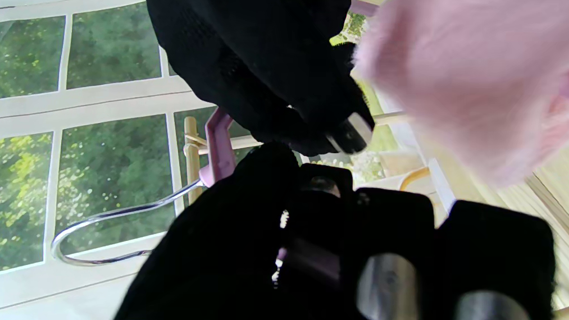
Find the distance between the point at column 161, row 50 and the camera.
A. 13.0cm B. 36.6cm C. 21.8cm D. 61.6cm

D

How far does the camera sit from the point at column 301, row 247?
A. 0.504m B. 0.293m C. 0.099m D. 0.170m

C

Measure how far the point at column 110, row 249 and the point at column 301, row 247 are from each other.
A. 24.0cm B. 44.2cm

B

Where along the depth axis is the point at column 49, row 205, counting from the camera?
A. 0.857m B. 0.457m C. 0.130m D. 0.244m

B

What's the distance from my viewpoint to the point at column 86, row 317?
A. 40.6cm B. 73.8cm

A

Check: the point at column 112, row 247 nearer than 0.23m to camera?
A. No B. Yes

A

